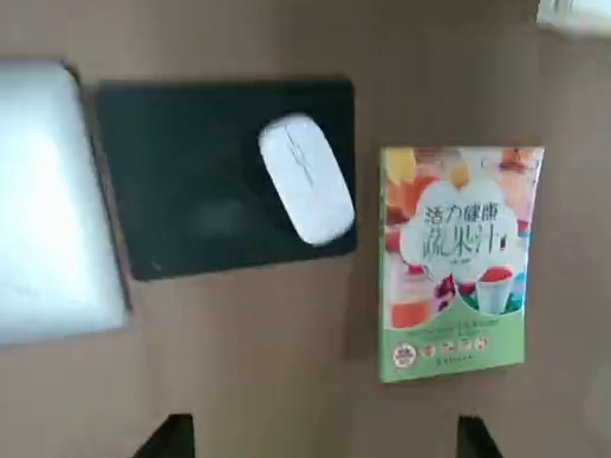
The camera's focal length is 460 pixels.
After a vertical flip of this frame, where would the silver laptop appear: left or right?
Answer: left
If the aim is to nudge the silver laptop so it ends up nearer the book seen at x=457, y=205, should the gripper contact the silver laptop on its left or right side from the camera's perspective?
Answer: left
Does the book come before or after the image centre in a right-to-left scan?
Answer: before
